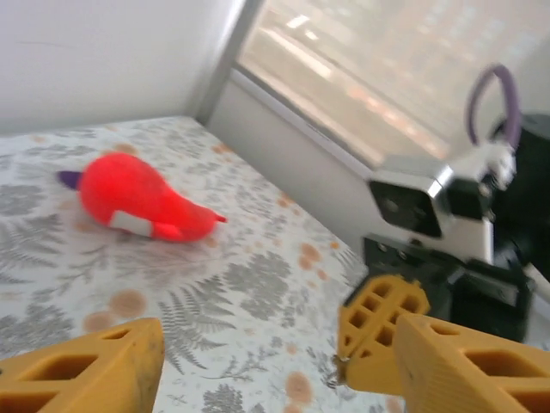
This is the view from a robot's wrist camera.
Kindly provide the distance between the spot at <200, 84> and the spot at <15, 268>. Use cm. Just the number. 62.6
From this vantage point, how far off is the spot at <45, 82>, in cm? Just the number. 53.8
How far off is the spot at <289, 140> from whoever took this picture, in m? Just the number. 0.896
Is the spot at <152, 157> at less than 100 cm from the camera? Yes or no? yes
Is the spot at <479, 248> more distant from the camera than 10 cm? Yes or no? yes
